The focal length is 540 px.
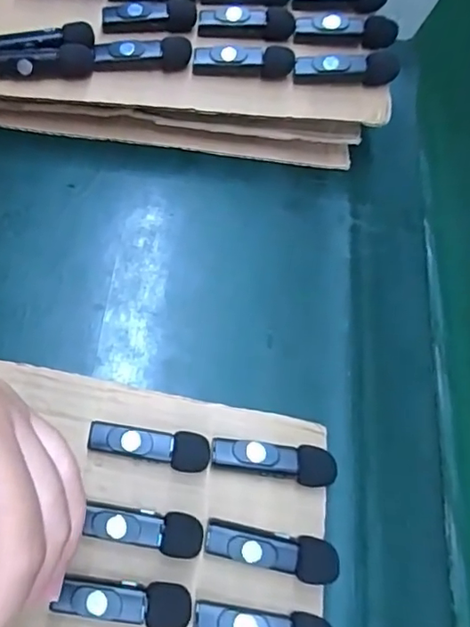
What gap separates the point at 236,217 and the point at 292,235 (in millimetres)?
39

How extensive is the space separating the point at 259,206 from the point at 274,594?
22.5cm

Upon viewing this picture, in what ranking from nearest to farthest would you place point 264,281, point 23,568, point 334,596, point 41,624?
1. point 23,568
2. point 41,624
3. point 334,596
4. point 264,281

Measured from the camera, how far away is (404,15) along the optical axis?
0.413 m

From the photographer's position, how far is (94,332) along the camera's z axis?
31.9 centimetres

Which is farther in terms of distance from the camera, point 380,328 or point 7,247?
point 380,328

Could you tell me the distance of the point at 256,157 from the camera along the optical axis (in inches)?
14.94

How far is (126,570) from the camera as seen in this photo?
281 mm

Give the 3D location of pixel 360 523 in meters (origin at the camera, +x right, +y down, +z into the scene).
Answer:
(0.062, 0.108, 0.318)

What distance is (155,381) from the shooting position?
31.7 cm

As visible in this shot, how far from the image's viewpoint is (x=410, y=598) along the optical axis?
314mm

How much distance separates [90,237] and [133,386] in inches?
4.01

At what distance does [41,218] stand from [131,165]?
0.248 ft

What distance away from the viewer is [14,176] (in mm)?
340

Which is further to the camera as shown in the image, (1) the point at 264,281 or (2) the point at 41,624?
(1) the point at 264,281

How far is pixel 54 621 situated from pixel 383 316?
0.829 ft

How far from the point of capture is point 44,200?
340 mm

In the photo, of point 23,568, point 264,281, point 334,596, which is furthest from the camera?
point 264,281

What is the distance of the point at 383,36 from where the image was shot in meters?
0.360

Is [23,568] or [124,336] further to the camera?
[124,336]

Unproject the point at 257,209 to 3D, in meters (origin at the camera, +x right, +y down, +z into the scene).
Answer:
(0.013, -0.072, 0.367)

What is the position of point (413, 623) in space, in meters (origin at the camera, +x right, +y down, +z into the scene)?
(0.084, 0.151, 0.310)

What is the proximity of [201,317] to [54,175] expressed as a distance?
14.1cm
